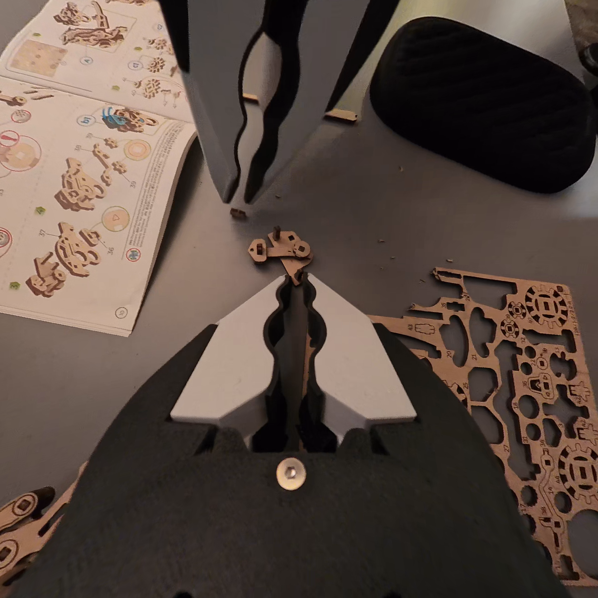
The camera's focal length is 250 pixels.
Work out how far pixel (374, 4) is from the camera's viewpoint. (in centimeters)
The camera is 9.7 centimeters from pixel (374, 4).
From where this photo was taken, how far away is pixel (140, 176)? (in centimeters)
Roughly 14.8 centimeters.
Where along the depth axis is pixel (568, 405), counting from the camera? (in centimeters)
About 15.6 centimeters.
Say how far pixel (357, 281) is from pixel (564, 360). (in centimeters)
approx 14.5 centimeters
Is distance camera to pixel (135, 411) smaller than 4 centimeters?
nope
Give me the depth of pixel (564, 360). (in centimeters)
Depth: 16.4 centimeters.
